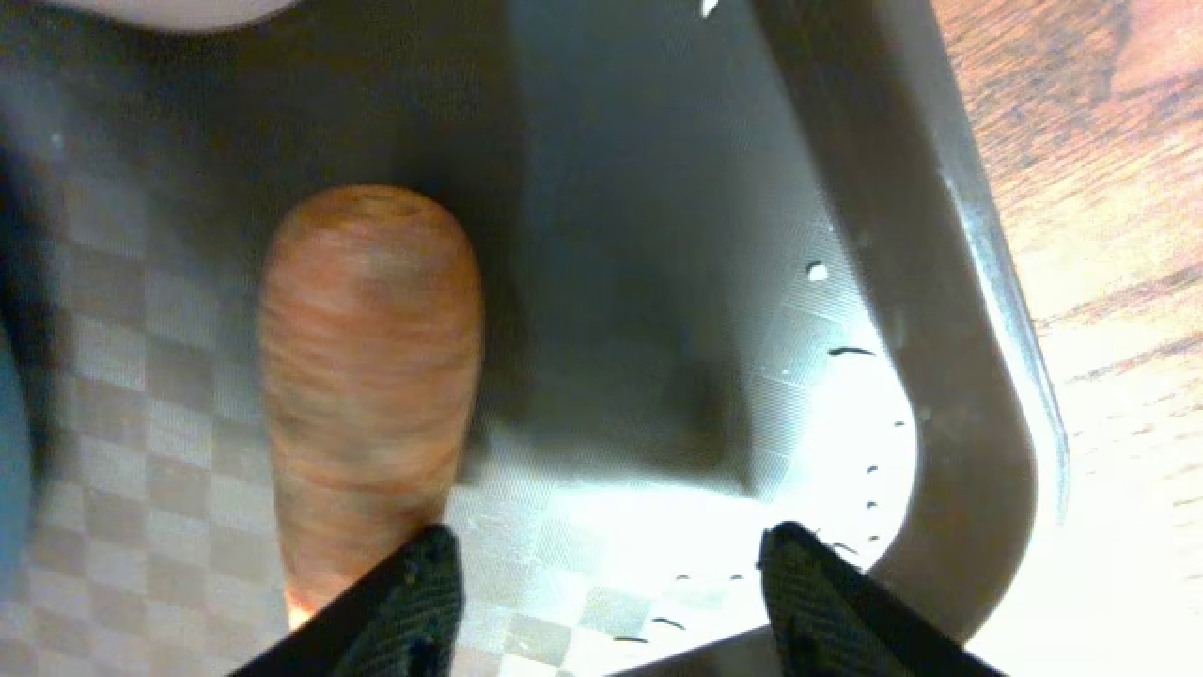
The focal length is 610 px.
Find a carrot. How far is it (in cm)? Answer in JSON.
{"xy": [369, 303], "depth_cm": 7.8}
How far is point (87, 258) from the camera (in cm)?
9.9
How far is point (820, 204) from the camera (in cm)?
8.6
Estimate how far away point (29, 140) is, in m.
0.09
